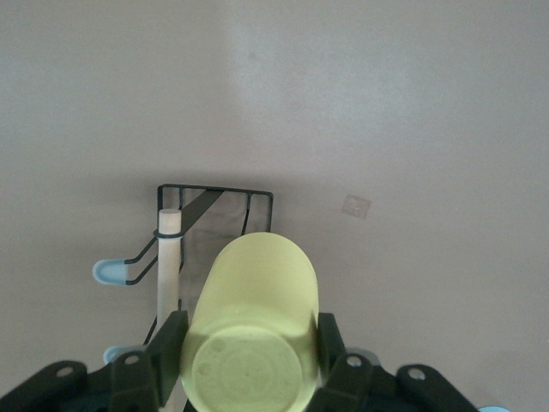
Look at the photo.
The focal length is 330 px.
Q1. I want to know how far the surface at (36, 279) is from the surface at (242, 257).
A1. 0.374 m

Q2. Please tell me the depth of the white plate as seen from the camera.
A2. I can't see the white plate here.

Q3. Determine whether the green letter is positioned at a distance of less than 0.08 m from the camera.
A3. I can't spot any green letter.

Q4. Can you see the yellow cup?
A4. yes

